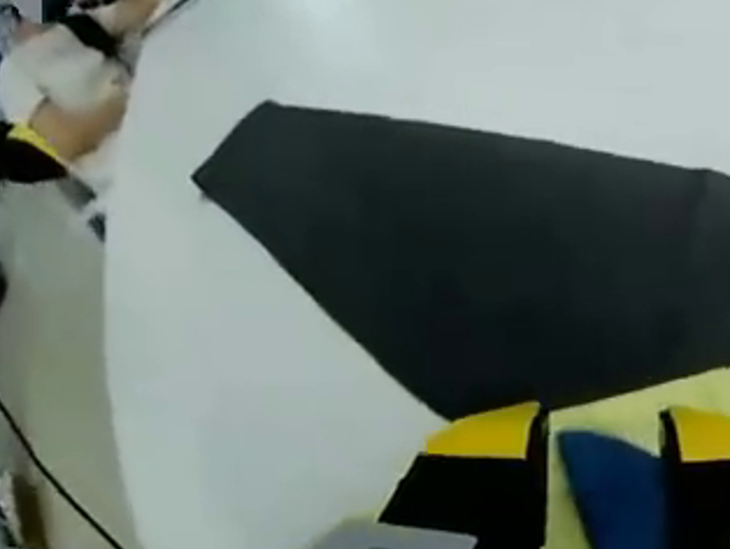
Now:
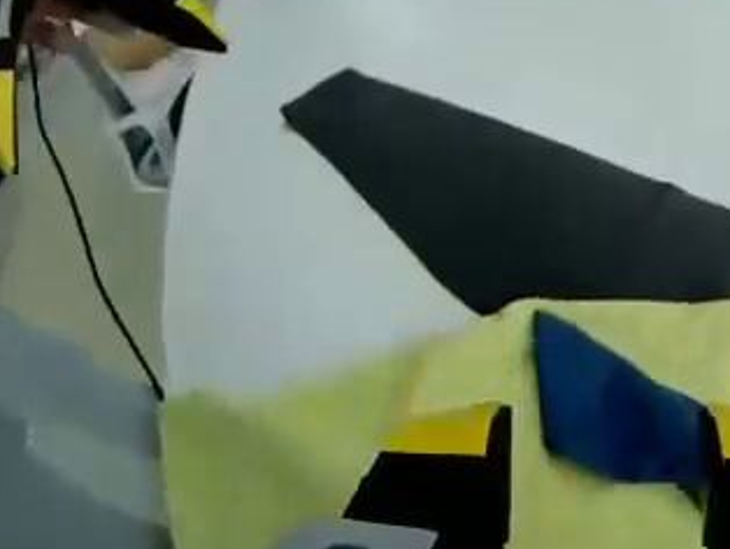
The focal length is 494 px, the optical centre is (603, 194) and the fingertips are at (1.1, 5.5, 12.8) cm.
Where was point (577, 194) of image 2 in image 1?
[587, 209]
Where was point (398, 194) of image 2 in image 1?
[346, 266]
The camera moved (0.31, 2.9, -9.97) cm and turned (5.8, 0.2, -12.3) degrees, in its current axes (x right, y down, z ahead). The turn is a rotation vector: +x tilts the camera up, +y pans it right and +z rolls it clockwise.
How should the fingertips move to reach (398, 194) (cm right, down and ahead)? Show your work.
Same point in image 1: (346, 266)
Lens distortion: too large to triangulate
Estimated depth ≈ 31.0 cm
Right of the camera ≈ -13.7 cm
Down from the camera ≈ 0.0 cm
Offset = (right, down, depth) − fingertips = (-13.7, 0.0, 31.0) − (1.1, 5.5, 12.8) = (-14.8, -5.5, 18.2) cm
Between the fingers? no
